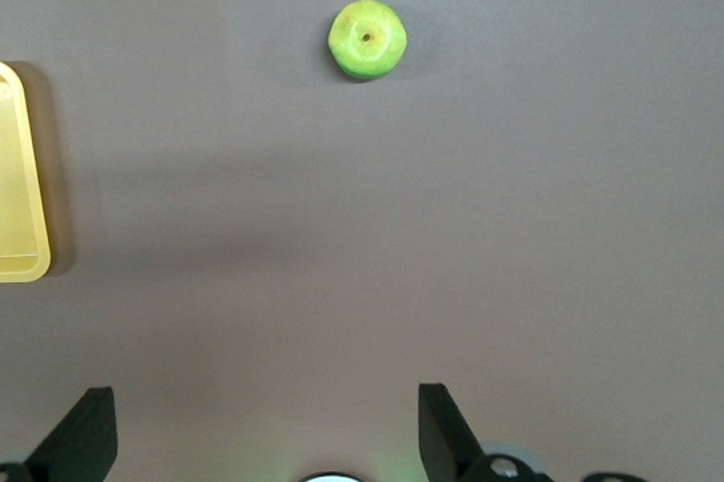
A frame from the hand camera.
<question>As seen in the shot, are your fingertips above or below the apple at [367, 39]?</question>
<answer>Below</answer>
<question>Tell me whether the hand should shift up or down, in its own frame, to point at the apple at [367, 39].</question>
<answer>Up</answer>
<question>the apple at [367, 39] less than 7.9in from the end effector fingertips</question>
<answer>No</answer>
